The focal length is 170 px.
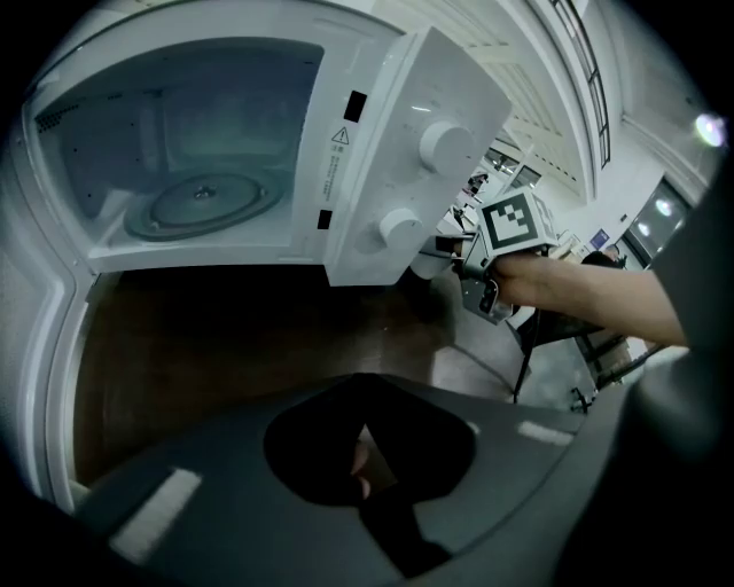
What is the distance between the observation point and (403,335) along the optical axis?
212mm

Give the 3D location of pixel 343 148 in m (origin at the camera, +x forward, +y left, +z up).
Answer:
(0.111, 0.017, 0.112)

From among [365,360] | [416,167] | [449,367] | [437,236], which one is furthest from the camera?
[437,236]

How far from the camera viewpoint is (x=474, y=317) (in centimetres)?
28.8

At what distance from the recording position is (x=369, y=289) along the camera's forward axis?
0.786 feet

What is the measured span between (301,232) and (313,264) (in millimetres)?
48

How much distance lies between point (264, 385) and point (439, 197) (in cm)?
22.3

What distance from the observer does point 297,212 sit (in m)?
0.148

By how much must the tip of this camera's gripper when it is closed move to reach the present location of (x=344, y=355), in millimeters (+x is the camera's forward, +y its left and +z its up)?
(61, 29, -11)

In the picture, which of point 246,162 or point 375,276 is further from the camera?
point 246,162

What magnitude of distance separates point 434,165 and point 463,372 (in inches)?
9.51

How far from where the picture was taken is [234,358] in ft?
0.422

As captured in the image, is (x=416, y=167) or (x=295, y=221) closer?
(x=416, y=167)

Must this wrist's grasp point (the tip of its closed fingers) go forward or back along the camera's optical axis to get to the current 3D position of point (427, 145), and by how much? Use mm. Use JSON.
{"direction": "back", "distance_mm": 19}

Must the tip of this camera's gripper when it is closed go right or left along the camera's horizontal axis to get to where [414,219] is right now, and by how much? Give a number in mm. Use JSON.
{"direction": "right", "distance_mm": 33}

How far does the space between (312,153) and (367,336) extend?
7.25 inches

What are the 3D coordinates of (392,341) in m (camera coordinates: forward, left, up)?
(0.202, -0.033, -0.057)

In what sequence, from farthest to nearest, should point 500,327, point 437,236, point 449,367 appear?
point 500,327 > point 437,236 > point 449,367

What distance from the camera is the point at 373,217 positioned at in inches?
5.50

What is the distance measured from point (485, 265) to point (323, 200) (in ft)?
0.650

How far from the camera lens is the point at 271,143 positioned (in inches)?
9.82

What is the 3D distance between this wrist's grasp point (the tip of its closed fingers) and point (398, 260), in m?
0.126

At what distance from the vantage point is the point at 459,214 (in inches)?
92.08

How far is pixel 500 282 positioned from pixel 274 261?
0.273 m

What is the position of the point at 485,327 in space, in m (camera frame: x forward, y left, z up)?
(0.283, -0.225, -0.063)

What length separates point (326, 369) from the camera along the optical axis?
0.509ft
